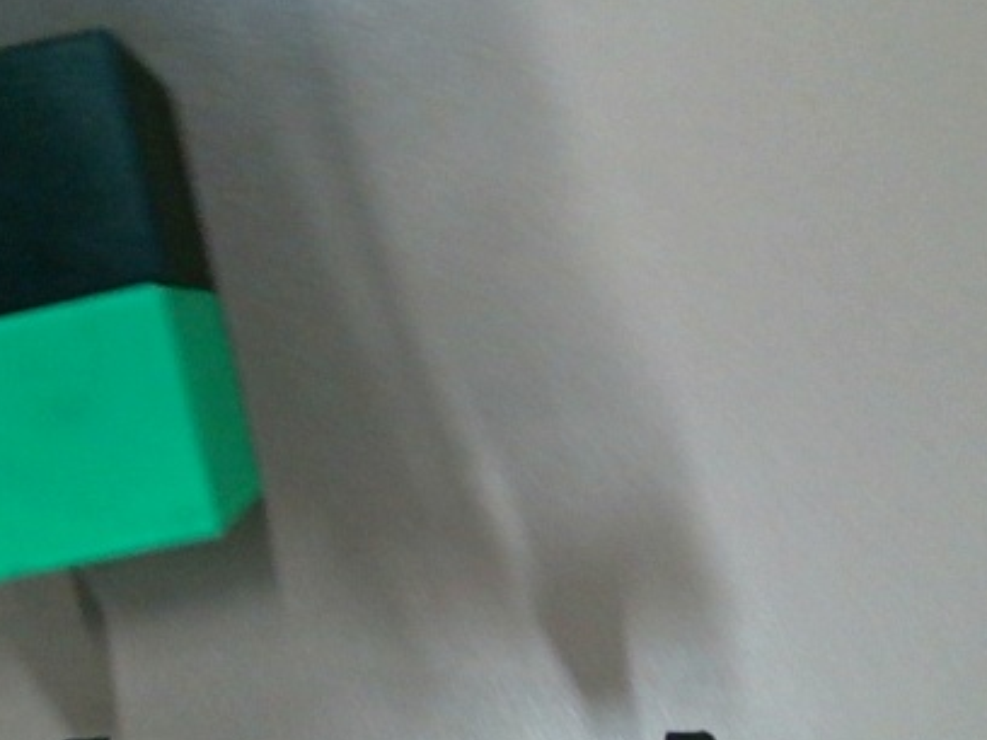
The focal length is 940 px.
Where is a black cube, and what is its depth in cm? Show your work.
Location: (37, 165)
Opposite edges: (2, 50), (58, 300)
Size in the image = sqrt((58 - 2)**2 + (300 - 50)**2) = 256 px
Real size ~ 3.2 cm
Depth = focal length * real size / size in the image = 940 * 3.2 / 256 = 11.8 cm
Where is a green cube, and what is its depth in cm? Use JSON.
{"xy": [85, 434], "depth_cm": 12.4}
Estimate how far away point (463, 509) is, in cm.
16.4
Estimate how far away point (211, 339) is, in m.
0.14
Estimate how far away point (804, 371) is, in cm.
16.4
